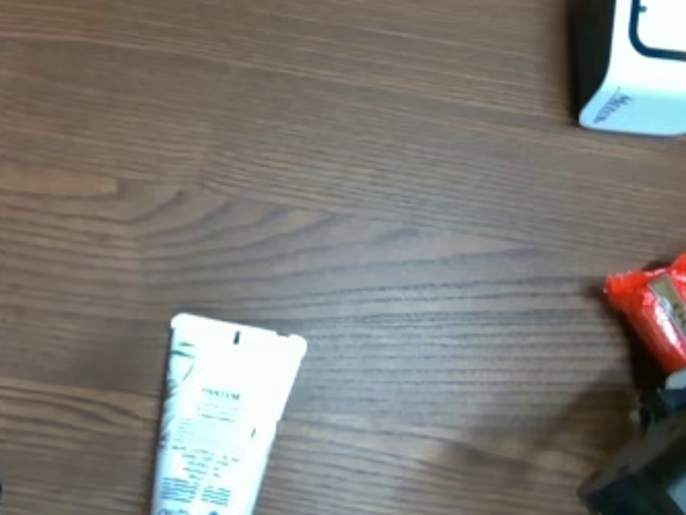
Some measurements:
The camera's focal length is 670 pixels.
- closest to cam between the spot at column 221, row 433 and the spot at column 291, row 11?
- The spot at column 221, row 433 is in front.
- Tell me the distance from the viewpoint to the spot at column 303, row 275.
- I'd say 40.7 cm.
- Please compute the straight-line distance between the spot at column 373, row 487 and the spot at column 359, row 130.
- roughly 21.8 cm
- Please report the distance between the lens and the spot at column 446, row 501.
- Roughly 39.1 cm from the viewpoint.
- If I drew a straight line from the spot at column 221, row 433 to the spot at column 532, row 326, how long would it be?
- Estimated: 20.0 cm.
